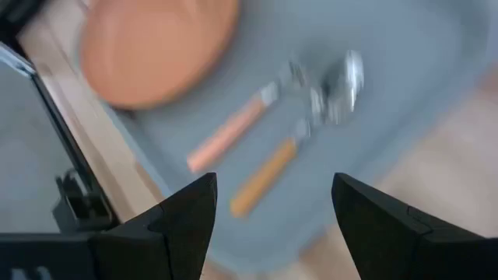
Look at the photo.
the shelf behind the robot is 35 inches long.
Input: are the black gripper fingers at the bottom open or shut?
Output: the gripper fingers are open, with a gap between them.
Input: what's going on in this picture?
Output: a black gripper is over a grey tray holding an orange-brown plate and two utensils with orange and yellowish handles, all a bit blurry.
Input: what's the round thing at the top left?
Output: an orange-brown plate or shallow dish
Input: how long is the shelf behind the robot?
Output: the shelf is 35 inches long.
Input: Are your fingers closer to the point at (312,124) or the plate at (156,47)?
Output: The point at (312,124).
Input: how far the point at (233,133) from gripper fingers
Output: 18.4 centimetres.
